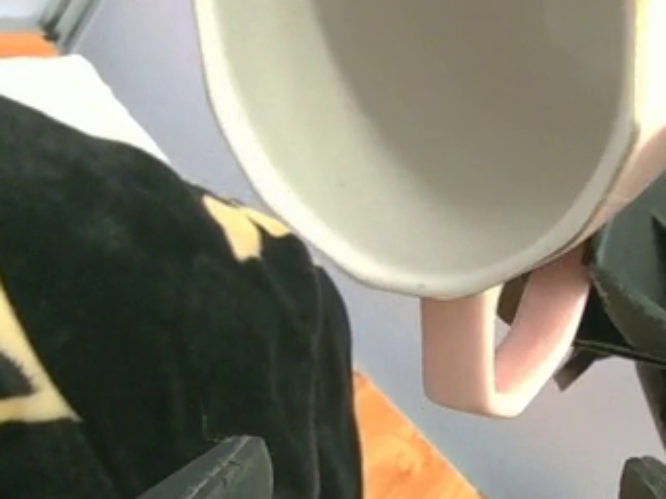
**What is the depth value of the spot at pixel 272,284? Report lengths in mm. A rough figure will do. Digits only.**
488

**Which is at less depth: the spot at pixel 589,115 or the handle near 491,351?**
spot at pixel 589,115

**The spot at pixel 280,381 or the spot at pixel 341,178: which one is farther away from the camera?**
spot at pixel 280,381

